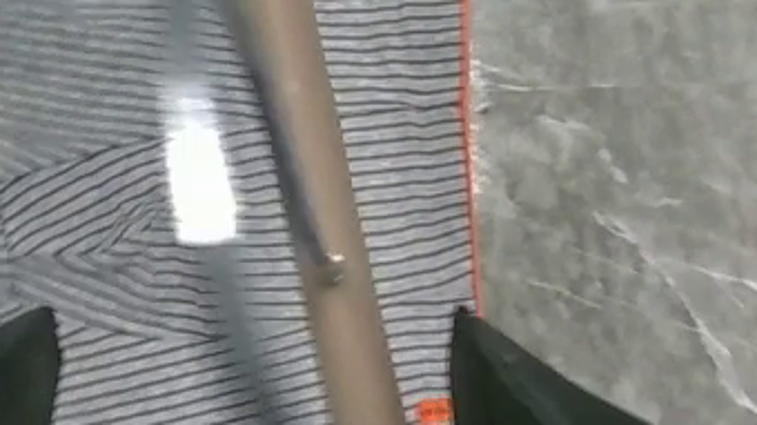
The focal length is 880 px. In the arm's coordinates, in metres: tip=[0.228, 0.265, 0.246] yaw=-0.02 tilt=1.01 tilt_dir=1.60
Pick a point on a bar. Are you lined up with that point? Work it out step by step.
Bar: pixel (315, 183)
Going straight down, the gripper lands at: (315, 338)
Gap right in the image ≈ 0.013 m
Gap up in the image ≈ 0.021 m
Image right, in the arm's axes = (cos(yaw), sin(yaw)) = (cos(-0.02), sin(-0.02)) = (1.000, -0.020)
Image up, in the arm's axes = (-sin(yaw), cos(yaw)) = (0.020, 1.000)
Move = gap right × image right + gap up × image up = 0.013 × (1.000, -0.020) + 0.021 × (0.020, 1.000) = (0.013, 0.021) m
New position = tip + move = (0.228, 0.265) + (0.013, 0.021) = (0.241, 0.286) m
Distance to move = √(0.013² + 0.021²) = 0.025 m
Lined up (within 0.02 m)? 0.025 ≥ 0.02, so no
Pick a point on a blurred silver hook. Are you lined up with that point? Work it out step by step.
Blurred silver hook: pixel (248, 357)
Going straight down, the gripper lands at: (315, 338)
Gap right in the image ≈ -0.029 m
Gap up in the image ≈ -0.008 m
Image right, in the arm's axes = (cos(yaw), sin(yaw)) = (cos(-0.02), sin(-0.02)) = (1.000, -0.020)
Image up, in the arm's axes = (-sin(yaw), cos(yaw)) = (0.020, 1.000)
Move = gap right × image right + gap up × image up = -0.029 × (1.000, -0.020) + (-0.008) × (0.020, 1.000) = (-0.029, -0.007) m
New position = tip + move = (0.228, 0.265) + (-0.029, -0.007) = (0.199, 0.258) m
Distance to move = √((-0.029)² + (-0.007)²) = 0.030 m
Lined up (within 0.02 m)? 0.030 ≥ 0.02, so no
